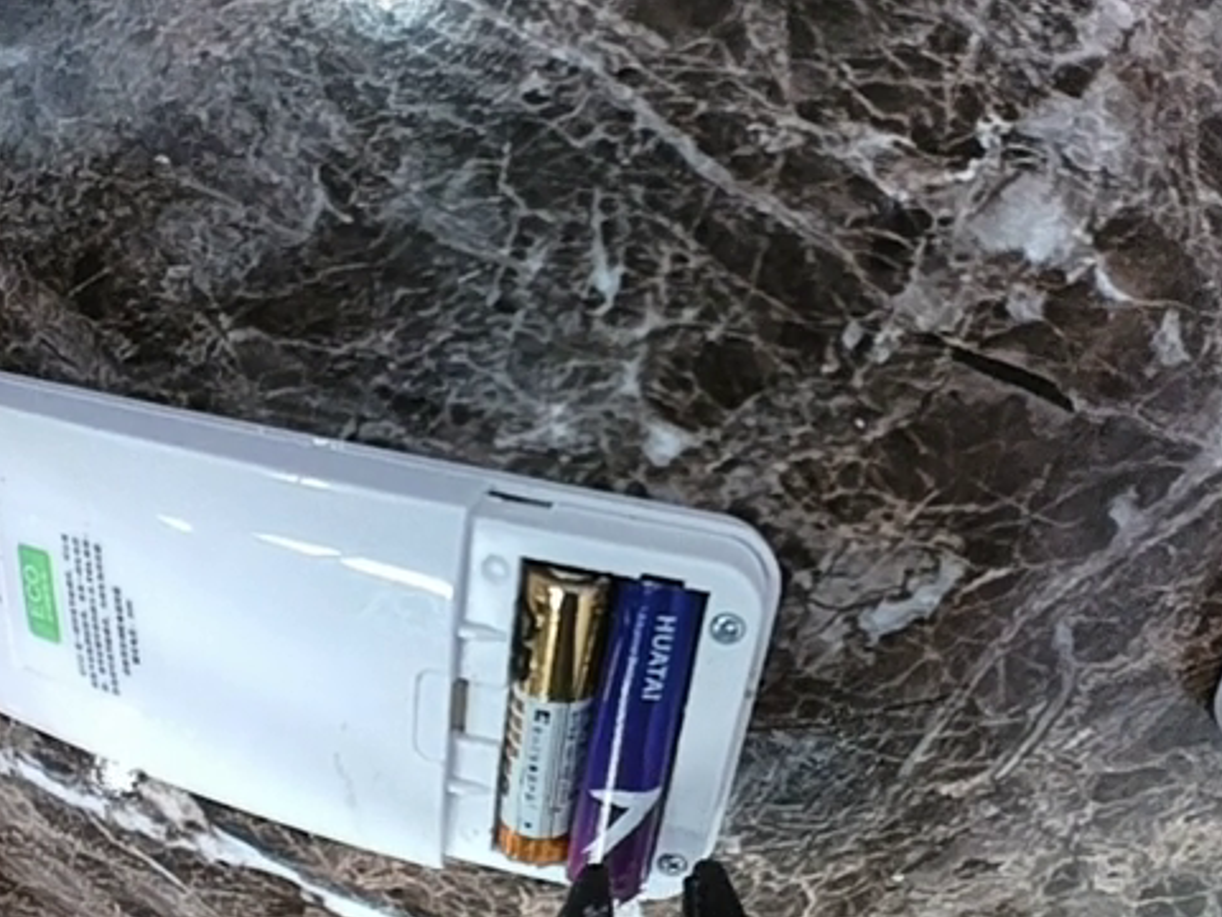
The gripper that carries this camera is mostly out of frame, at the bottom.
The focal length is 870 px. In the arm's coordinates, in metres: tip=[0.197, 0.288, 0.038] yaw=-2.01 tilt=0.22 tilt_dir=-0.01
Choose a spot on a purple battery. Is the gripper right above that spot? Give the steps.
Purple battery: pixel (655, 620)
Where the gripper would land: (656, 846)
Error right in the picture: about -0.001 m
Error up in the picture: about 0.032 m
Picture right, in the arm's axes = (cos(yaw), sin(yaw)) = (cos(-2.01), sin(-2.01)) = (-0.425, -0.905)
Picture up, in the arm's axes = (-sin(yaw), cos(yaw)) = (0.905, -0.425)
Move = error right * picture right + error up * picture up = -0.001 * (-0.425, -0.905) + 0.032 * (0.905, -0.425) = (0.029, -0.013) m
Goal = tip + move = (0.197, 0.288) + (0.029, -0.013) = (0.226, 0.275) m
Length of the move = sqrt(0.029^2 + (-0.013)^2) = 0.032 m
Lined up (within 0.02 m)? 0.032 >= 0.02, so no
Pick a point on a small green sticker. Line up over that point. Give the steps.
Small green sticker: pixel (34, 561)
Where the gripper would land: (656, 846)
Error right in the picture: about -0.088 m
Error up in the picture: about 0.034 m
Picture right, in the arm's axes = (cos(yaw), sin(yaw)) = (cos(-2.01), sin(-2.01)) = (-0.425, -0.905)
Picture up, in the arm's axes = (-sin(yaw), cos(yaw)) = (0.905, -0.425)
Move = error right * picture right + error up * picture up = -0.088 * (-0.425, -0.905) + 0.034 * (0.905, -0.425) = (0.068, 0.065) m
Goal = tip + move = (0.197, 0.288) + (0.068, 0.065) = (0.265, 0.353) m
Length of the move = sqrt(0.068^2 + 0.065^2) = 0.094 m
Already lined up (within 0.02 m)? 0.094 >= 0.02, so no
